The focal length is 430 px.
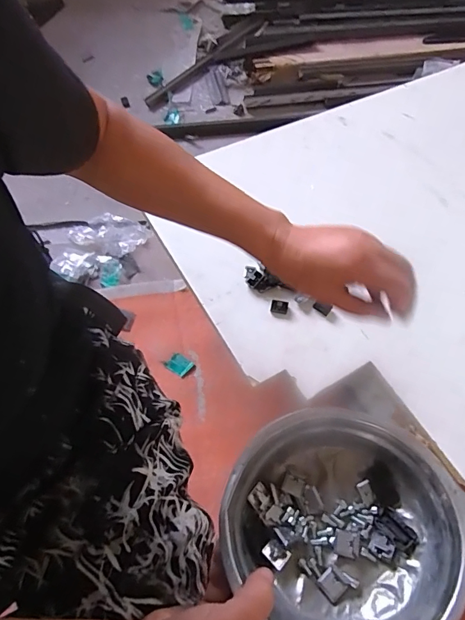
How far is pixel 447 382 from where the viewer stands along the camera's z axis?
62.0 cm

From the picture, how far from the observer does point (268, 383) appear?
2.878 ft

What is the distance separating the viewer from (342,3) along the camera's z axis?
1581 mm

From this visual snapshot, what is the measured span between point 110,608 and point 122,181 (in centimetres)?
35.8

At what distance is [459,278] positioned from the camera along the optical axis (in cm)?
71.9

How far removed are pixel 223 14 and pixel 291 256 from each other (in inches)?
64.88

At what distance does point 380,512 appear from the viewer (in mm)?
362

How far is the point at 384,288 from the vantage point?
35.7cm

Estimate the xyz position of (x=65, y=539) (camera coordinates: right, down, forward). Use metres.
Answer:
(-0.139, 0.192, 0.364)

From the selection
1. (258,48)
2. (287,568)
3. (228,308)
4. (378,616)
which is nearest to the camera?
(378,616)

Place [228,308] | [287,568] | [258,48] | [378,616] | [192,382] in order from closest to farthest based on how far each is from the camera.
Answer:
[378,616], [287,568], [228,308], [192,382], [258,48]

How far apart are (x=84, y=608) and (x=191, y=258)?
0.52 meters

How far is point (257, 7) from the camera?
5.212 feet

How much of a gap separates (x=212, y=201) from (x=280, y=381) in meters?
0.55

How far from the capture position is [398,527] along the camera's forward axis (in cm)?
34.9

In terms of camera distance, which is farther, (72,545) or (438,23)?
(438,23)

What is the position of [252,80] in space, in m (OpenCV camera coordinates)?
(0.072, -0.756, 1.419)

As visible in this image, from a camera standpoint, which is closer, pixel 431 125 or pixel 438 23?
pixel 431 125

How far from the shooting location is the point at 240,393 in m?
0.87

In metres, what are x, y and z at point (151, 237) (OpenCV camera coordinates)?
(-0.197, -0.178, 1.081)

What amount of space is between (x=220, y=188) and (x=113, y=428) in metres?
0.25

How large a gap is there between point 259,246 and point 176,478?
235 millimetres
